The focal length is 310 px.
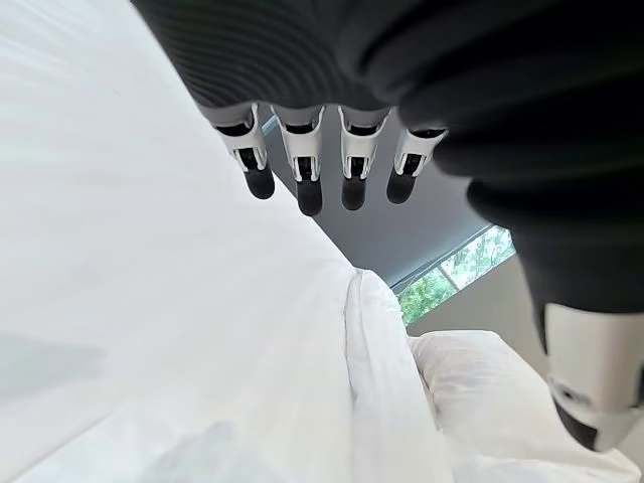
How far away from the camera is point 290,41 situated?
0.201ft

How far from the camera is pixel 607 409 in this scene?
76 mm

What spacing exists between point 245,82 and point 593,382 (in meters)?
0.107

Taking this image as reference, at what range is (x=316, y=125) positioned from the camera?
14.0 centimetres

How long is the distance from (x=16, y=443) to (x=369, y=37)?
14.7cm

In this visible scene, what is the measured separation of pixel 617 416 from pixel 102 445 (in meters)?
0.161

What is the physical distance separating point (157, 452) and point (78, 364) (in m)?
0.047

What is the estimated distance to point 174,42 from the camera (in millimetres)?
67

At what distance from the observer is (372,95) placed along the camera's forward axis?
7.1cm

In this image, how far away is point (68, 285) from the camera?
0.142 m

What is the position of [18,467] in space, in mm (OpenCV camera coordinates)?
(-95, 64, 94)

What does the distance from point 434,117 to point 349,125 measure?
7.6 centimetres

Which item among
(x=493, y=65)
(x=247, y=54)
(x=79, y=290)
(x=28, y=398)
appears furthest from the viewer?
(x=79, y=290)

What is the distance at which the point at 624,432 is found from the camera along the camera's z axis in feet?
0.268

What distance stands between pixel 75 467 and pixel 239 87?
13.1 centimetres

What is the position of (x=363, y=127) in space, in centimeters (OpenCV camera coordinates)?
(1.4, -5.2, 12.3)

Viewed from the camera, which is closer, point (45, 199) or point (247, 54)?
point (247, 54)

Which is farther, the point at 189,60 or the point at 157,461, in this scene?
the point at 157,461

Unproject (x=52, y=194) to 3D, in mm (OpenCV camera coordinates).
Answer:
(-147, -35, 168)

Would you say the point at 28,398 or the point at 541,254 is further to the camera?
the point at 28,398

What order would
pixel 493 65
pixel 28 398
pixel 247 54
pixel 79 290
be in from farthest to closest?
1. pixel 79 290
2. pixel 28 398
3. pixel 247 54
4. pixel 493 65

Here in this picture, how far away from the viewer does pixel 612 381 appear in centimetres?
7.0

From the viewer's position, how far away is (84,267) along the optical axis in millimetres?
154
